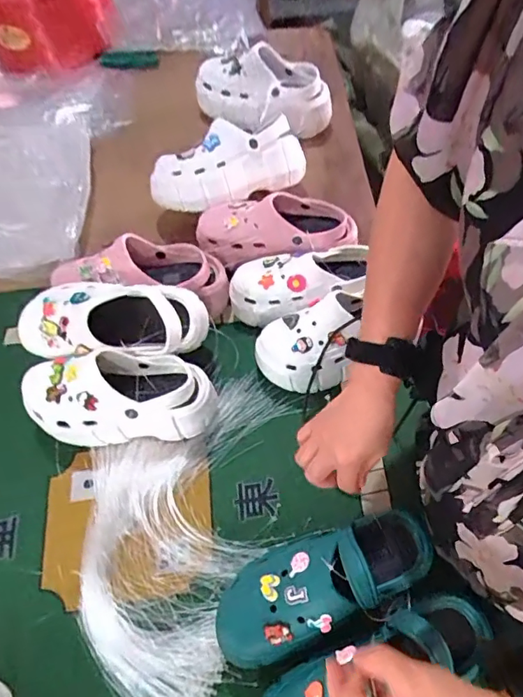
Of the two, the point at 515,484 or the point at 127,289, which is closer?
the point at 515,484

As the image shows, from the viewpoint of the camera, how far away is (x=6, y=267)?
35.98 inches

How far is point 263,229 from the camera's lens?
2.719ft

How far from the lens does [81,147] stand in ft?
3.427

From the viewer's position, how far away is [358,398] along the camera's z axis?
479 millimetres

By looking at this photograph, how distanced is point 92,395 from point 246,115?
0.700 m

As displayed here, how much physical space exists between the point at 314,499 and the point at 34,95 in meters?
0.921

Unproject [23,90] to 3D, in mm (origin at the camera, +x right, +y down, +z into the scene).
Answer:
(-422, -454, 1091)

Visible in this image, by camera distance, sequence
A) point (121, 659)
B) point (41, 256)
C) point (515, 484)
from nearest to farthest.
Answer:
1. point (515, 484)
2. point (121, 659)
3. point (41, 256)

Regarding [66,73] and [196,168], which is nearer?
[196,168]

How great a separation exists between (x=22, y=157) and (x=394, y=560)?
37.14 inches

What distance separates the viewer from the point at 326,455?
19.58 inches

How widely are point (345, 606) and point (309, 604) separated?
3.8cm

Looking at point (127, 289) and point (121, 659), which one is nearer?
point (121, 659)

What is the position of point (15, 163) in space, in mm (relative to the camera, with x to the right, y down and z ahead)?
(-422, -309, 1026)

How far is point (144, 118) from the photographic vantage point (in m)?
1.172

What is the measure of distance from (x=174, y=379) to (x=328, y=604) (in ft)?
1.227

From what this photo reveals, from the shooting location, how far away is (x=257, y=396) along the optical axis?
744 millimetres

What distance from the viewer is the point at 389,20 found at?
4.446 feet

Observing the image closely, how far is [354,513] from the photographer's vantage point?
24.34 inches

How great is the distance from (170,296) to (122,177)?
0.416m

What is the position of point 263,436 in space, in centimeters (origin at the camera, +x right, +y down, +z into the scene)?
(0.5, 13.2, 70.9)

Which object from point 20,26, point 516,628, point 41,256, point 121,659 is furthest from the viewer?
point 20,26
